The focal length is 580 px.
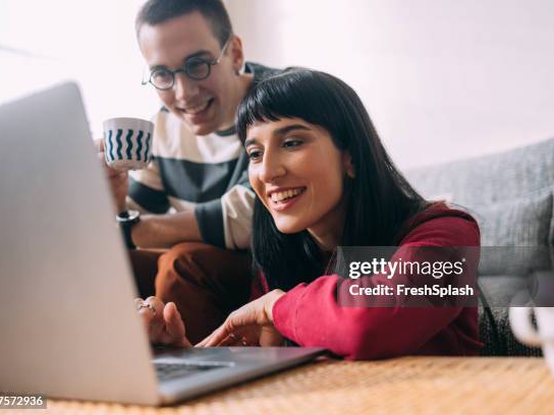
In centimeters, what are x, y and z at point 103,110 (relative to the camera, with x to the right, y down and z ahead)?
(-85, -48, 284)

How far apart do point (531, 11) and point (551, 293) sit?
5.59 feet

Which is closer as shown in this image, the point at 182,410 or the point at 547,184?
the point at 182,410

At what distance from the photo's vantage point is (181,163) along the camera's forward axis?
171 centimetres

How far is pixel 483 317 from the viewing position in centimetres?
138

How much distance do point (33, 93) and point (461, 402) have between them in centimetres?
42

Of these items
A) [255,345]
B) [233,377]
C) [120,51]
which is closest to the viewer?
[233,377]

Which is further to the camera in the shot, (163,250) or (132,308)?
(163,250)

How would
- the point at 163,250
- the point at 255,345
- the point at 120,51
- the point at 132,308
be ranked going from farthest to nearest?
the point at 120,51, the point at 163,250, the point at 255,345, the point at 132,308

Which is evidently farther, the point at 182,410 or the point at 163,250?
the point at 163,250

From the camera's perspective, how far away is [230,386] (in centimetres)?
53

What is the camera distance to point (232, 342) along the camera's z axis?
3.31ft

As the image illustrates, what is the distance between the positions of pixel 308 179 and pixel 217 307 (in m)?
0.47

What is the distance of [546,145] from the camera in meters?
1.69

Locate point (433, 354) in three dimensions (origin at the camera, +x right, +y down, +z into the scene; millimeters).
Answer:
(248, 233, 911)

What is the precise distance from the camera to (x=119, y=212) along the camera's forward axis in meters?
1.57

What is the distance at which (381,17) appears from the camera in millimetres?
2581

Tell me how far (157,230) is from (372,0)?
5.44ft

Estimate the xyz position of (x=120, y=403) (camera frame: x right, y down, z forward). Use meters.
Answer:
(-0.13, 0.16, 0.47)

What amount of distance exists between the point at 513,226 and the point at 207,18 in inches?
41.9

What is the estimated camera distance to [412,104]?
2449mm

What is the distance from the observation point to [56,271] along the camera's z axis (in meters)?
0.46

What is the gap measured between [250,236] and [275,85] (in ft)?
1.51
